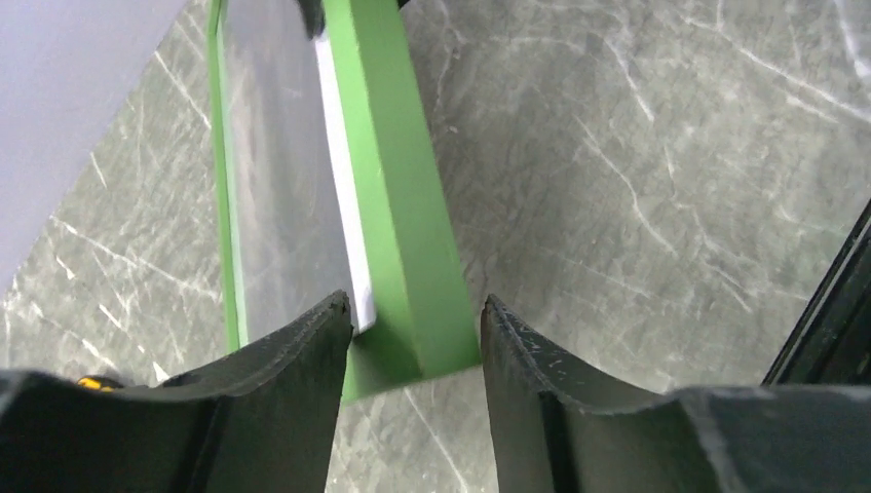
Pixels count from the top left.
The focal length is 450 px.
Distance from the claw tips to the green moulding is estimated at 3.3 cm.
